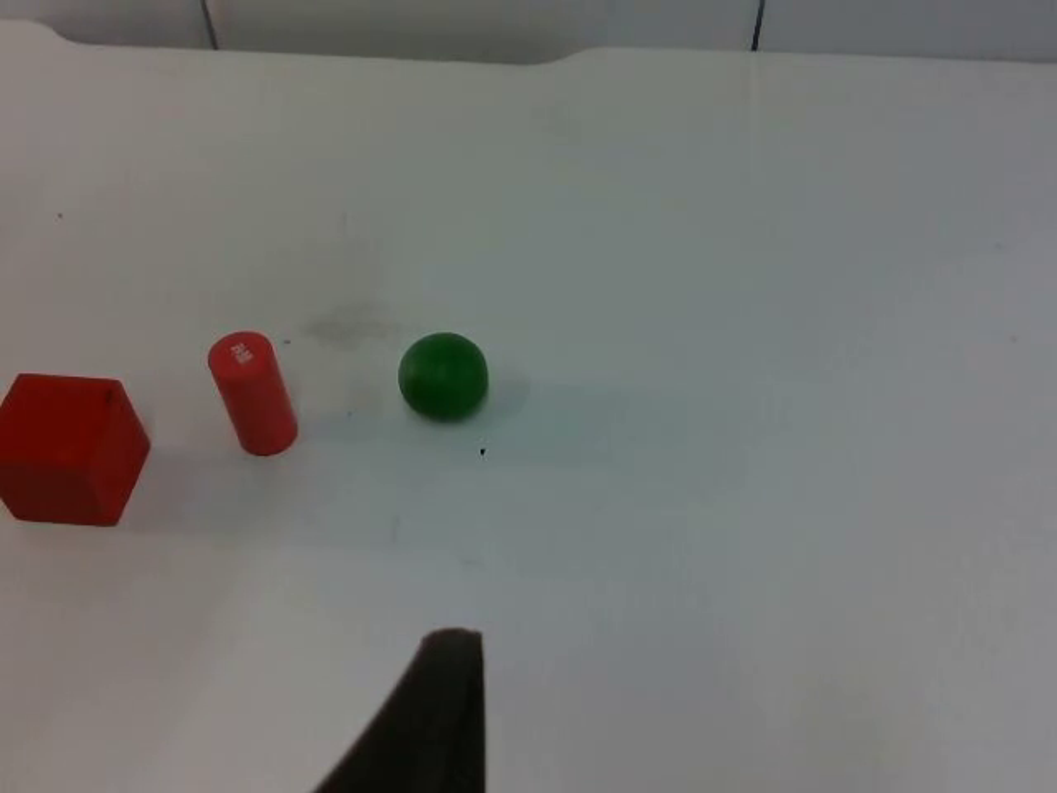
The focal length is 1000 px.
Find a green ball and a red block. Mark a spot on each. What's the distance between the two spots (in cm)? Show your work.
Green ball: pixel (441, 375), depth ≈ 48.6 cm
Red block: pixel (75, 445), depth ≈ 44.3 cm
Difference across the image ≈ 15.9 cm
Depth difference = 48.6 - 44.3 = 4.3 cm
Distance = √(difference across the image² + depth difference²) = √(15.9² + 4.3²) = 16.5 cm
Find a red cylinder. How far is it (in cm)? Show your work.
Pixel: (243, 364)
Edges: (225, 405), (283, 381)
Apparent span = √((283 - 225)² + (405 - 381)²) = 63 px
Physical span ≈ 2.8 cm
Distance from the camera = focal length · physical span / apparent span = 1000 · 2.8 / 63 = 44.4 cm
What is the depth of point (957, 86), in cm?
69.3
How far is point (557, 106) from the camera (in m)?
0.69
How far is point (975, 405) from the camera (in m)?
0.51
